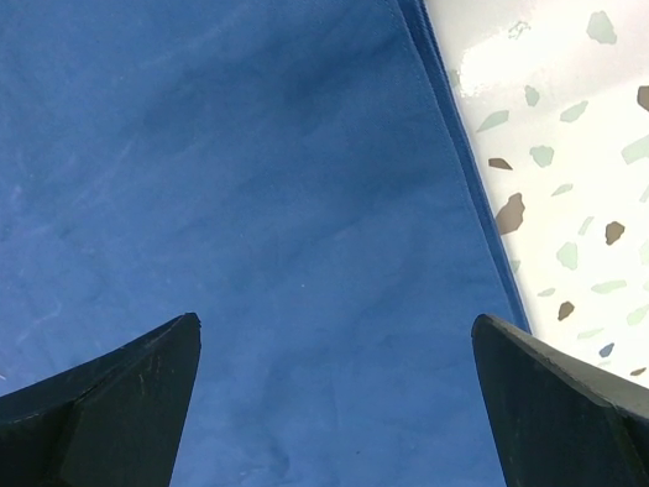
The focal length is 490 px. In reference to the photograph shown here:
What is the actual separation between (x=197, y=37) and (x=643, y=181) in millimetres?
189

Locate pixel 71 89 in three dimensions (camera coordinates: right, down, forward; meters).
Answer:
(-0.099, -0.060, 0.195)

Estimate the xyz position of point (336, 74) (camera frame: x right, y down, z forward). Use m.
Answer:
(0.005, -0.063, 0.184)

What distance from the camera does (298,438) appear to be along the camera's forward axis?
313 mm

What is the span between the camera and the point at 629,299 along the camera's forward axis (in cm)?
23.8

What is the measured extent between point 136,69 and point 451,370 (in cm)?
21.2

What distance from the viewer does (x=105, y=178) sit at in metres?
0.215

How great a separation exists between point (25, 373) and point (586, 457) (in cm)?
30.3

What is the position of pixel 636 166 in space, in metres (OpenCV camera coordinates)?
(0.130, -0.032, 0.199)

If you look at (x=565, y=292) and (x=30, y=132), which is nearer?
(x=30, y=132)

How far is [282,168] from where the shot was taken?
0.675 ft

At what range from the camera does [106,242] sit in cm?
23.4

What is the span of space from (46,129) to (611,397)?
0.218 m

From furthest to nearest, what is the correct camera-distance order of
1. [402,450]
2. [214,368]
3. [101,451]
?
[402,450]
[214,368]
[101,451]

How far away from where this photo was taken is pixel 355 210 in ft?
0.700

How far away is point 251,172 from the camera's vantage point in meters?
0.208

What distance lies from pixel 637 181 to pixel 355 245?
12.4cm

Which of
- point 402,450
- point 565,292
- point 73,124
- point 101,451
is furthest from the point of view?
point 402,450

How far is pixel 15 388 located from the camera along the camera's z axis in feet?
0.949

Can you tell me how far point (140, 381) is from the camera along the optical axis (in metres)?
0.105

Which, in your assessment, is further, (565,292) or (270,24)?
(565,292)

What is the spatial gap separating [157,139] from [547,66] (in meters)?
0.155

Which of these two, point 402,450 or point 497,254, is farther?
point 402,450
